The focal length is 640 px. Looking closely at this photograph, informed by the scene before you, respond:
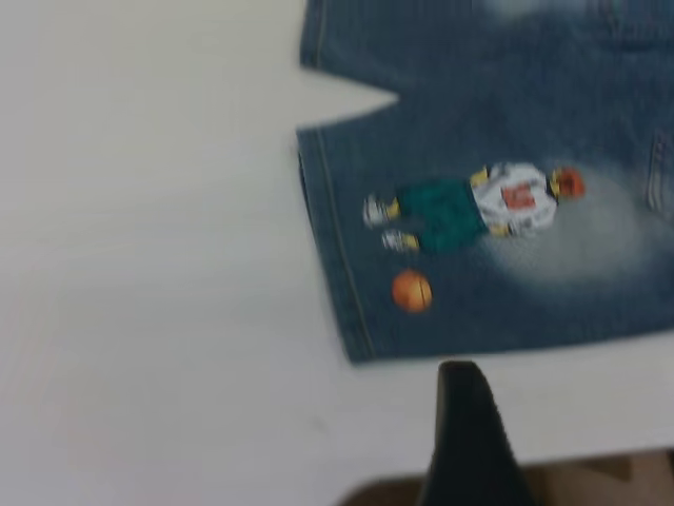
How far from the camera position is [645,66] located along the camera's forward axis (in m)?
0.52

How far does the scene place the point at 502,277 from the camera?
446mm

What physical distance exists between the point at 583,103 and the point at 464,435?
18.50 inches

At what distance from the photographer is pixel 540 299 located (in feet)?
1.44

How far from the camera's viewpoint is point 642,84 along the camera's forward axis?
0.51 metres

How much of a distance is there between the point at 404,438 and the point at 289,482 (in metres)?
0.07

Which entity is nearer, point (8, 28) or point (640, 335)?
point (640, 335)

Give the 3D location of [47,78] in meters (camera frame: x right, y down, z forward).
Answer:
(-0.258, -0.158, 0.567)

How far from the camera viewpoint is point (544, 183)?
1.569 ft

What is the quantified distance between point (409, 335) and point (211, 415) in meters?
0.14

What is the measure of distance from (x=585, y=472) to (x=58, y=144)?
46.0 cm

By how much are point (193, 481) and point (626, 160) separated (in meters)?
0.38

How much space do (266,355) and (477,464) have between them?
13.79 inches

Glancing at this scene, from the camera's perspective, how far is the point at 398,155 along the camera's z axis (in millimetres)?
498

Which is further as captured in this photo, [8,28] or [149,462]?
[8,28]

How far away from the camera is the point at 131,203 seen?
497 mm

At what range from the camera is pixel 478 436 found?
9.6 cm

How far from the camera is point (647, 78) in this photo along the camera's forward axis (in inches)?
20.30

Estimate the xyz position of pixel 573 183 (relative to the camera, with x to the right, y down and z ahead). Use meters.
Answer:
(0.168, -0.056, 0.477)

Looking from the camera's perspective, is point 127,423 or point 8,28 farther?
point 8,28

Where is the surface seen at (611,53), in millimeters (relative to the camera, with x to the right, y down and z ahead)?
(216, -168, 528)
